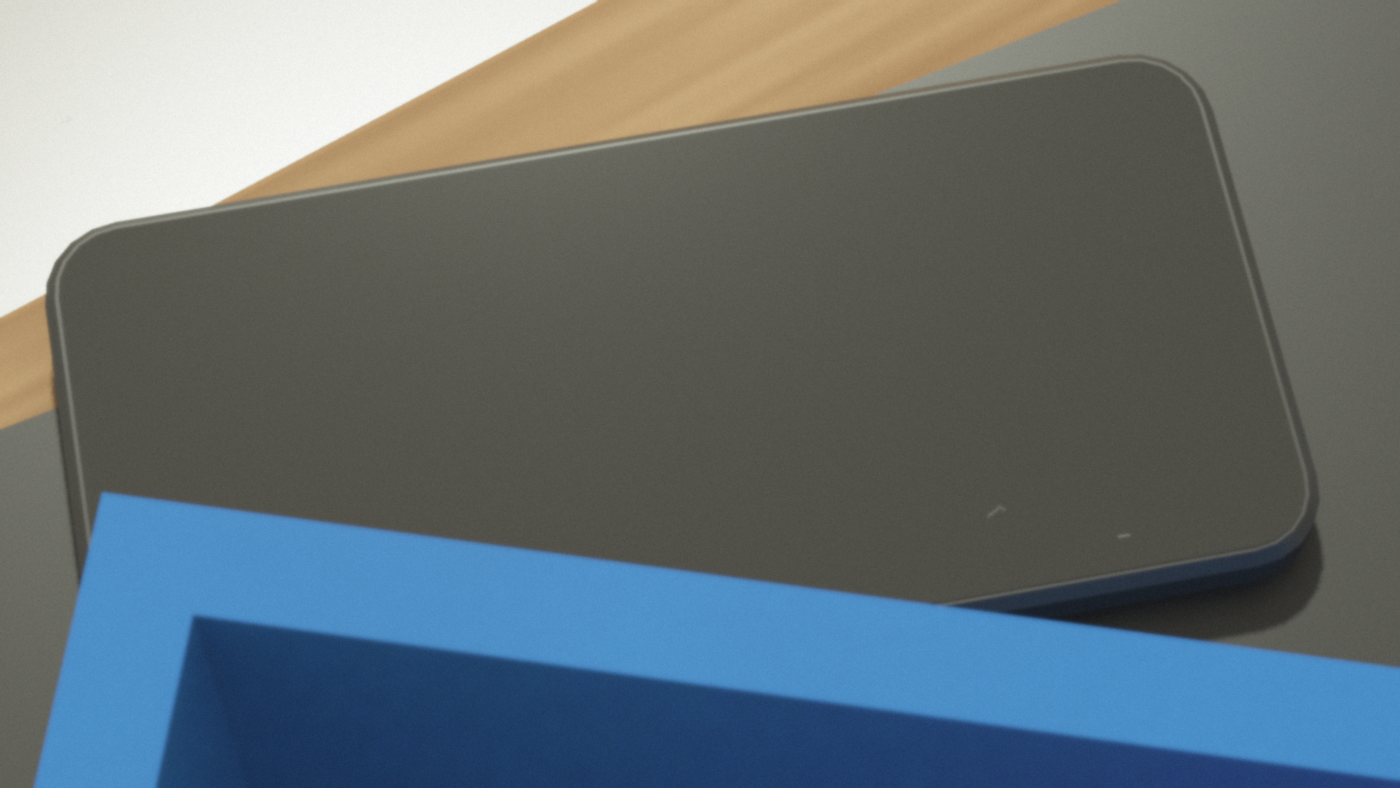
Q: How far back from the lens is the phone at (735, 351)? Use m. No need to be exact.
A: The camera is 0.47 meters from the phone at (735, 351).
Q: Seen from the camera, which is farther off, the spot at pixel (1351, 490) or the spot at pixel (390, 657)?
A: I think the spot at pixel (1351, 490).
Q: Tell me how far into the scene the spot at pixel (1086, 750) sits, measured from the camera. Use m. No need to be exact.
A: Approximately 0.34 meters.
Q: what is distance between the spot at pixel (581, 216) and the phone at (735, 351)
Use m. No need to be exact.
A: Looks like 0.03 meters.
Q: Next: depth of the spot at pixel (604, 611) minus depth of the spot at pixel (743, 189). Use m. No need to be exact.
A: Something like -0.14 meters.
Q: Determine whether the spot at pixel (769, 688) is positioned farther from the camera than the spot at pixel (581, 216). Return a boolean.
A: False
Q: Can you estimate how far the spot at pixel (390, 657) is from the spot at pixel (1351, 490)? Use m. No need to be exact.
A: It's about 0.17 meters.
